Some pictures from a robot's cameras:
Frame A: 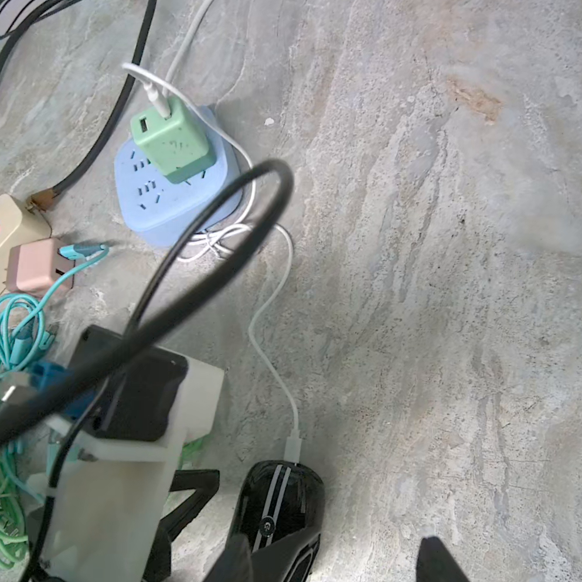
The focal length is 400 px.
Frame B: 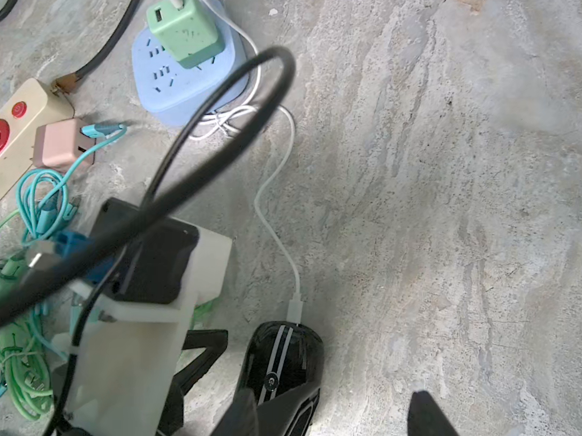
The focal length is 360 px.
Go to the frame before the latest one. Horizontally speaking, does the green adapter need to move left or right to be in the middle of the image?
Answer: right
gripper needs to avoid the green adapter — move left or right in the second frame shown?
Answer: right
